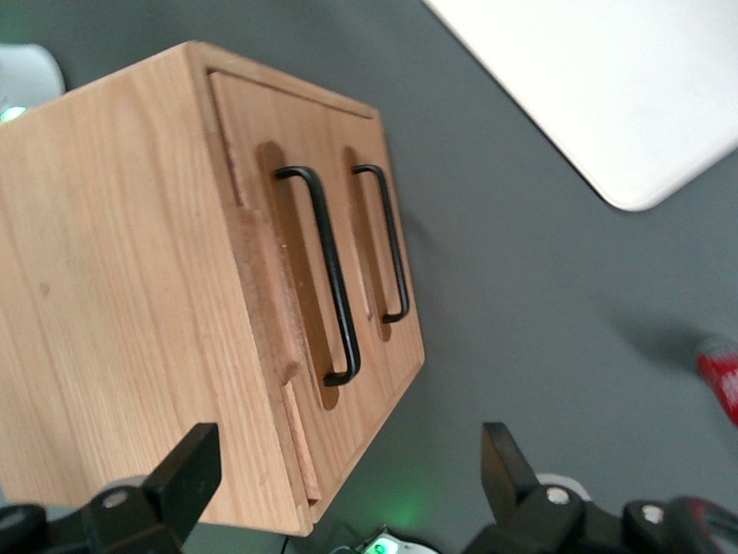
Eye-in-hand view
farther from viewpoint the spot at pixel [641, 239] vs the spot at pixel [147, 529] ... the spot at pixel [641, 239]
viewer distance to the spot at pixel [269, 231] ... 31 cm
distance from camera to the spot at pixel [694, 465] ... 52 cm
the spot at pixel [454, 125] depth estimate ... 54 cm
distance the spot at pixel [641, 239] to the spot at pixel [588, 80] ... 18 cm
range the spot at pixel [269, 231] to the spot at pixel [694, 465] ... 56 cm
the spot at pixel [334, 244] camera distance ... 32 cm
the spot at pixel [588, 80] observed depth ... 48 cm
